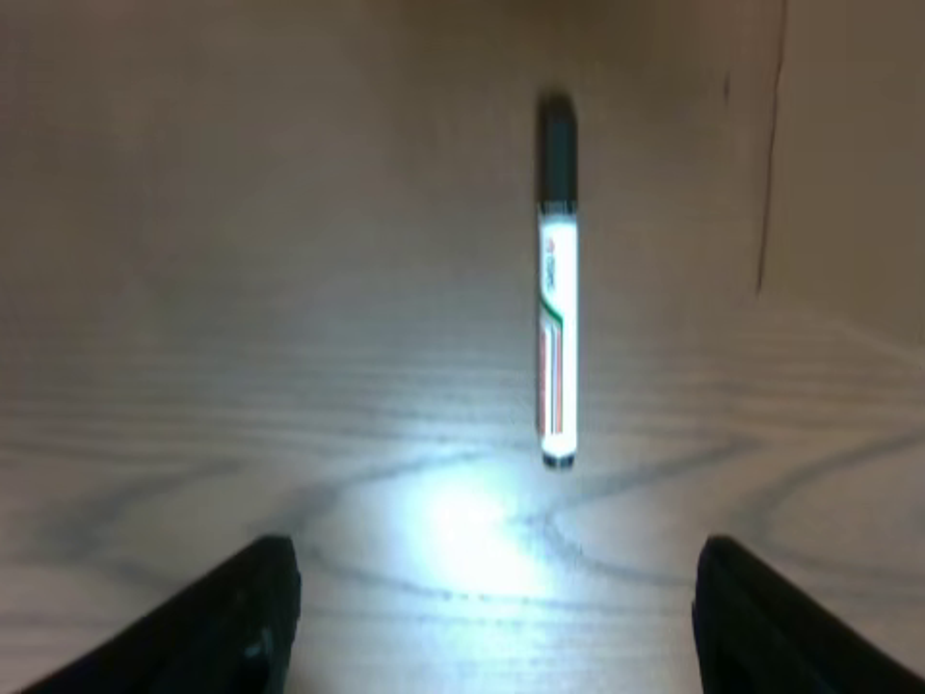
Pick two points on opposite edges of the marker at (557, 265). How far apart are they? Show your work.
Actual span ~ 14.4 cm
Edges: (557, 95), (557, 467)
Apparent span = 467 - 95 = 372 px
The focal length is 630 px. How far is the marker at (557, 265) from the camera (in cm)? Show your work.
Distance from the camera = focal length * actual span / apparent span = 630 * 14.4 / 372 = 24.4 cm
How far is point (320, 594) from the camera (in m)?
0.275
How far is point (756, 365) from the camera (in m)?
0.262
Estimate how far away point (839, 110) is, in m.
0.195
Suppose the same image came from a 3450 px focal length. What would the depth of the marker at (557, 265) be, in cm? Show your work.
Distance from the camera = focal length * actual span / apparent span = 3450 * 14.4 / 372 = 133.5 cm
